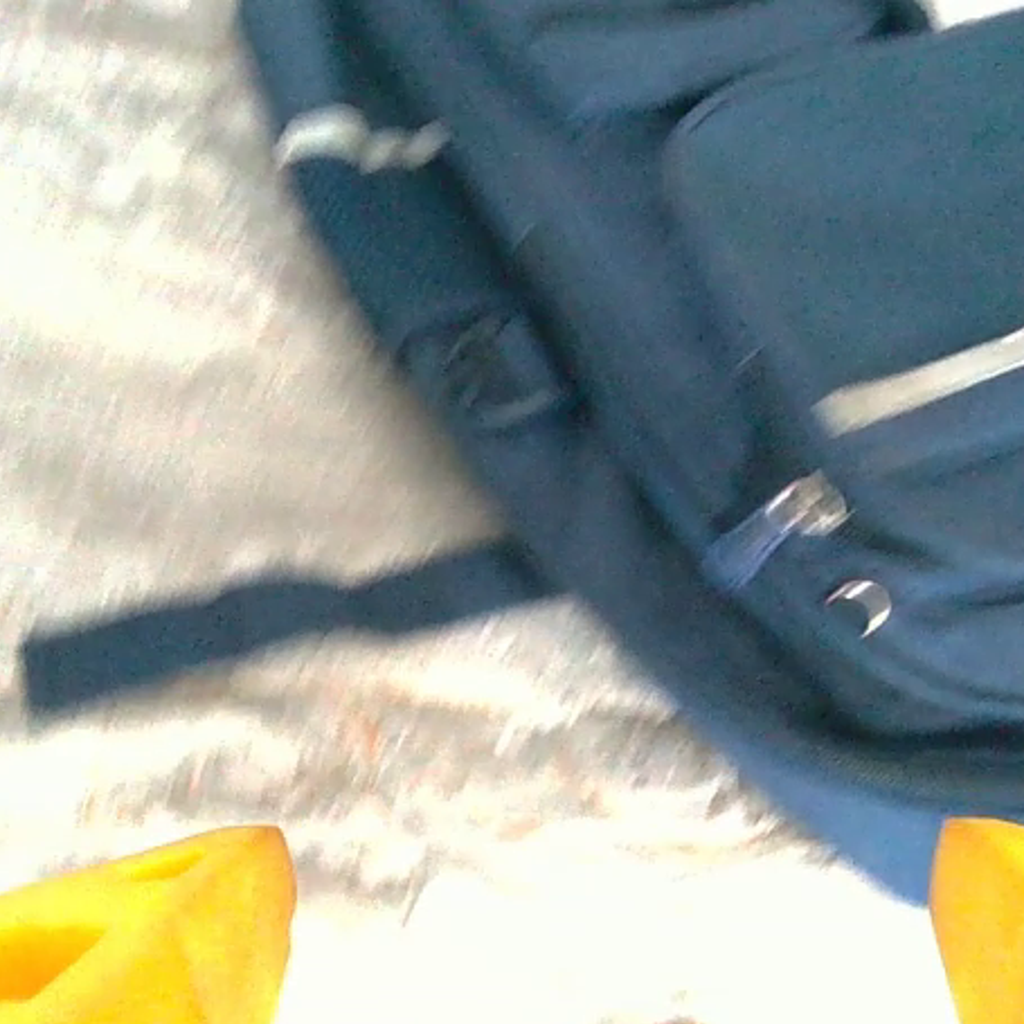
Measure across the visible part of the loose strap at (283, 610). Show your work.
Actual span ≈ 2.2 cm
Opposite edges: (275, 572), (291, 642)
Span in the image = √((291 - 275)² + (642 - 572)²) = 72 px
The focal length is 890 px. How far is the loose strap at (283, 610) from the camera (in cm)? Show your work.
Depth = focal length × actual span / span in the image = 890 × 2.2 / 72 = 27.2 cm
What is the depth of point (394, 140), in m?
0.281
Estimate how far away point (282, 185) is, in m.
0.317
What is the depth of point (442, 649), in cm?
27.3
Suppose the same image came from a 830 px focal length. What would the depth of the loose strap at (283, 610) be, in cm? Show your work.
Depth = focal length × actual span / span in the image = 830 × 2.2 / 72 = 25.4 cm
